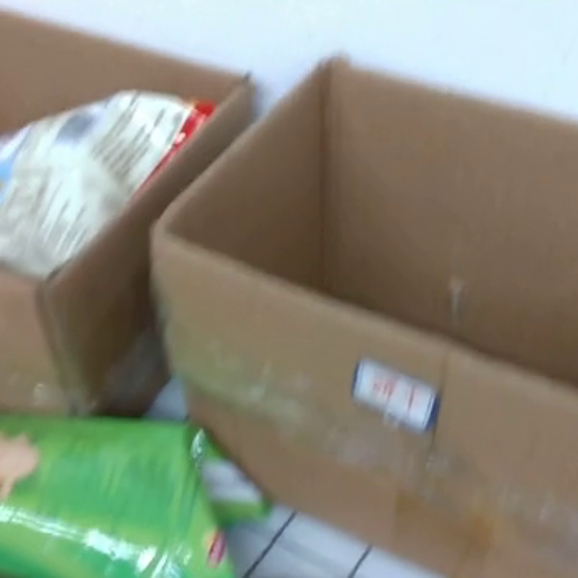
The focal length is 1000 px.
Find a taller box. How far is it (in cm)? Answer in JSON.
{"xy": [497, 338], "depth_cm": 61.9}
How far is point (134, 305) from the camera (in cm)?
55.0
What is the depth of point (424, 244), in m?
0.593
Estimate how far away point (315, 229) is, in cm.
60.7
